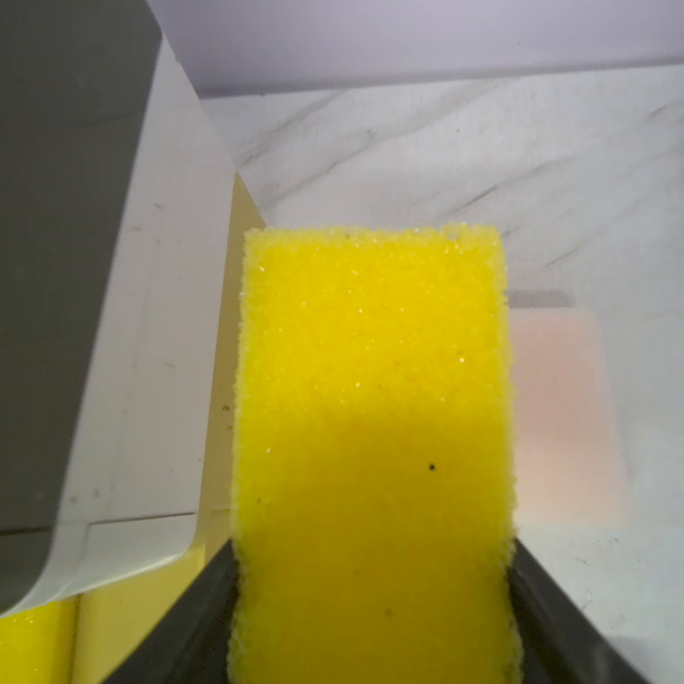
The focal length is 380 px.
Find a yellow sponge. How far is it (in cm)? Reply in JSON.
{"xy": [370, 414], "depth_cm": 8.9}
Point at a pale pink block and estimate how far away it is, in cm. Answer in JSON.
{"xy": [560, 414], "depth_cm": 21.0}
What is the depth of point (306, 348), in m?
0.095
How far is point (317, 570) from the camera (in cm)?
8.0
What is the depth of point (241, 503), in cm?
8.7
